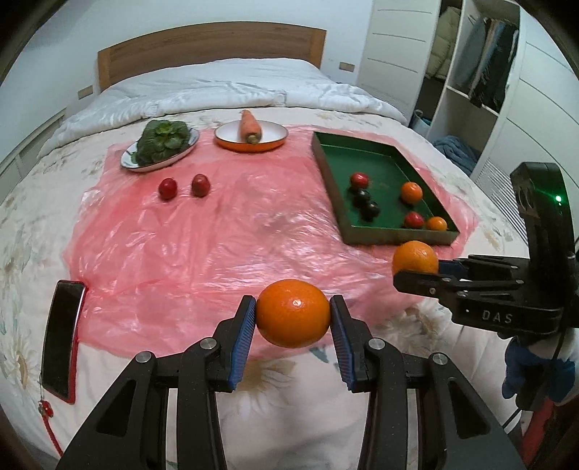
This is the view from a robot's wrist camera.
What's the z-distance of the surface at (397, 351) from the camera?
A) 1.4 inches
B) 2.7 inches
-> B
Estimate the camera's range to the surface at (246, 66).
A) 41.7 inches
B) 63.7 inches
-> A
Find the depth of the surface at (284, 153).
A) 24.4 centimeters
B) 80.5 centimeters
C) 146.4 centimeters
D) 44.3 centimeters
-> D
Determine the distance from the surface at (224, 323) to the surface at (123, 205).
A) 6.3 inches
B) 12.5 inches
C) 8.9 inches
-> B
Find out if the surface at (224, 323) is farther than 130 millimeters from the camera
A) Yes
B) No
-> B
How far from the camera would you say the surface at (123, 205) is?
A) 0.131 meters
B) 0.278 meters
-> B
